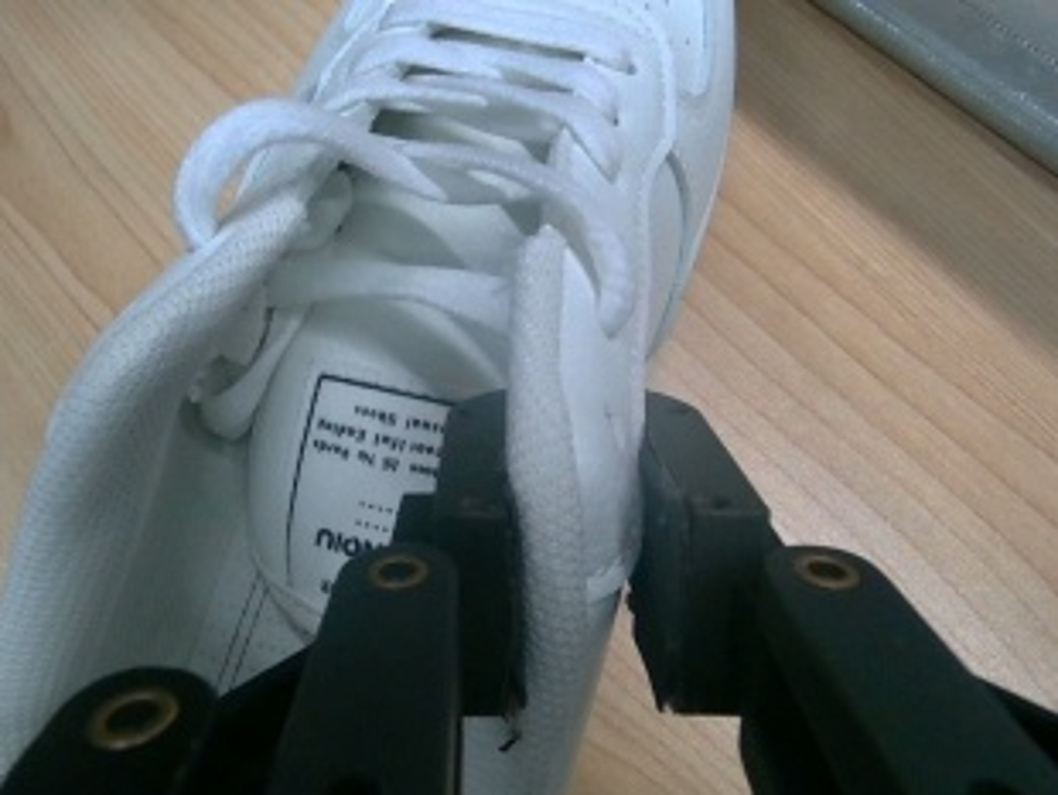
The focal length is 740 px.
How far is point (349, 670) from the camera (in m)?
0.057
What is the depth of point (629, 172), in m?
0.104
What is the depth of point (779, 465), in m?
0.179
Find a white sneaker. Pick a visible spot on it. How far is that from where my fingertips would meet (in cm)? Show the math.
Where the fingertips would meet: at (562, 452), depth ≈ 11.2 cm
White sneaker: at (441, 257), depth ≈ 10.8 cm
Forward = object depth - fingertip depth = 10.8 - 11.2 = -0.4 cm
Right of the fingertips ≈ -1.8 cm
Down from the fingertips ≈ -2.9 cm
Total distance = √(forward² + right² + down²) = √((-0.4)² + (-1.8)² + (-2.9)²) = 3.4 cm
